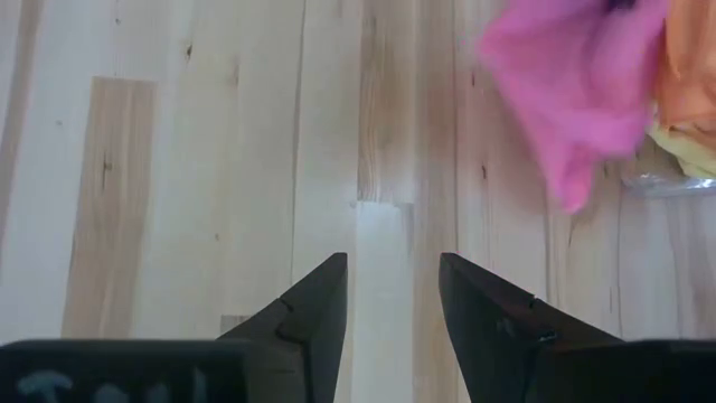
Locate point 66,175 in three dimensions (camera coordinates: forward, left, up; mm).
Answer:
(223, 182, 18)

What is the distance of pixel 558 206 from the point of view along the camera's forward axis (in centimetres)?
29.8

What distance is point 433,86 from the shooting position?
28.6 centimetres

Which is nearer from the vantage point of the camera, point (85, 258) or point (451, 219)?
point (85, 258)

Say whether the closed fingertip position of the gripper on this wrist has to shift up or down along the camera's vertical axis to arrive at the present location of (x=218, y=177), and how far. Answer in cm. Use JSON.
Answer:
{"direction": "up", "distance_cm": 3.6}

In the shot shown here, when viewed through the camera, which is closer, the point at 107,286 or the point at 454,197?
the point at 107,286

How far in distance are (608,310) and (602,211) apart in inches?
3.26

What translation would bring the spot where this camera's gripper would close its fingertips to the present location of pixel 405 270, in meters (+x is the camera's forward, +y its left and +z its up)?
(0.155, -0.023, -0.030)

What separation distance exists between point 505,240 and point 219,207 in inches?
8.39

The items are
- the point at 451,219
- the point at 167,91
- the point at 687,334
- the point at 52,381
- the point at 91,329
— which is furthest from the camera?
the point at 687,334

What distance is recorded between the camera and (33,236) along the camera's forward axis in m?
0.216

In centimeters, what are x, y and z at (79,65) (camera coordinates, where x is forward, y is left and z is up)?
(23.2, 18.1, 8.9)

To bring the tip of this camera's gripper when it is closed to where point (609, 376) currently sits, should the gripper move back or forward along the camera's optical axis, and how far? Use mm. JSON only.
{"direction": "back", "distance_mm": 66}

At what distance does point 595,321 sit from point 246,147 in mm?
305

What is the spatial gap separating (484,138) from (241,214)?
19.5 centimetres

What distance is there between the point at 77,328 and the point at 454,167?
272mm

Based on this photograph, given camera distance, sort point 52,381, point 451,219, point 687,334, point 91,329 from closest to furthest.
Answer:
point 52,381
point 91,329
point 451,219
point 687,334

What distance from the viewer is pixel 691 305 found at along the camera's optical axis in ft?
1.034

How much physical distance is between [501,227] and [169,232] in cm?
24.0

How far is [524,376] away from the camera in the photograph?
0.203ft

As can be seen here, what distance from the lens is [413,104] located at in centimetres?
28.0

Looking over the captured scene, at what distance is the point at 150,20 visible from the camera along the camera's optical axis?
24.5 cm

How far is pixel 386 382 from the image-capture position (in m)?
0.252

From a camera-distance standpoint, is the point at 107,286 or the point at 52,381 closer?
the point at 52,381

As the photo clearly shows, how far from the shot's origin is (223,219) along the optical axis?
241 millimetres

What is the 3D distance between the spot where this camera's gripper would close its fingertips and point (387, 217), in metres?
0.157

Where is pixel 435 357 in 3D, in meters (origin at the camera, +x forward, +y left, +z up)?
(0.261, -0.055, -0.111)
